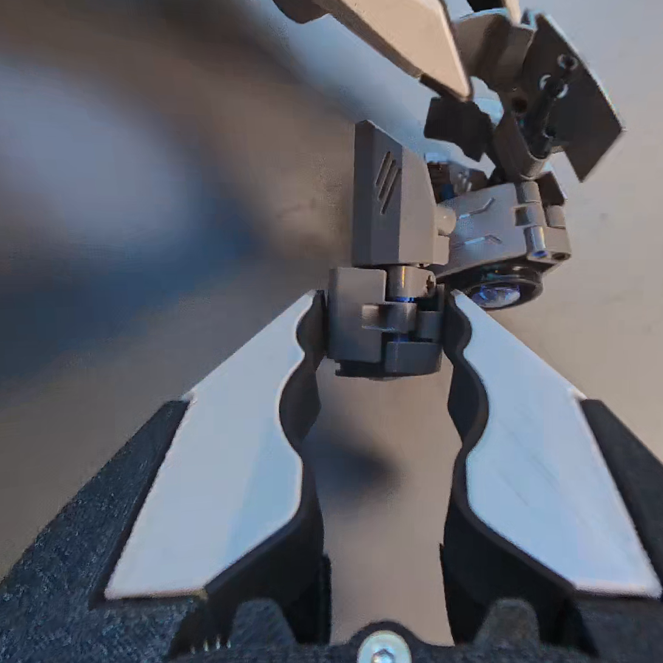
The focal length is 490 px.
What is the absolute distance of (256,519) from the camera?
2.82 inches

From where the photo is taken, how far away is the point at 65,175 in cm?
19.2

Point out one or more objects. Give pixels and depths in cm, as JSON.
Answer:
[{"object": "fin panel", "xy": [570, 95], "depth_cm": 12.4}, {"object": "blue lens", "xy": [498, 291], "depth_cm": 14.8}]

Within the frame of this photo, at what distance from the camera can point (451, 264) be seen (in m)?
0.14

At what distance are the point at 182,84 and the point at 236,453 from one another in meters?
0.17

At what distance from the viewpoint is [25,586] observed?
0.219ft

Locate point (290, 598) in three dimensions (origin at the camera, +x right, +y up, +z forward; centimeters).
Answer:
(-0.6, -4.1, 7.5)

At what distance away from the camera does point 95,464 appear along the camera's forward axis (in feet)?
0.54

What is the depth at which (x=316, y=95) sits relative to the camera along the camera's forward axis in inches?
7.96

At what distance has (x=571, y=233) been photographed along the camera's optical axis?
18.5 centimetres

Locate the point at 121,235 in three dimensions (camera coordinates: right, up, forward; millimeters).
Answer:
(-72, 34, 186)

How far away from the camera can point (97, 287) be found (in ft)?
0.59

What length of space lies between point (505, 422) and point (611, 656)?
39mm

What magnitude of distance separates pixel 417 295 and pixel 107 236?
11.9 cm

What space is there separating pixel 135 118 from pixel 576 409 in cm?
18.9
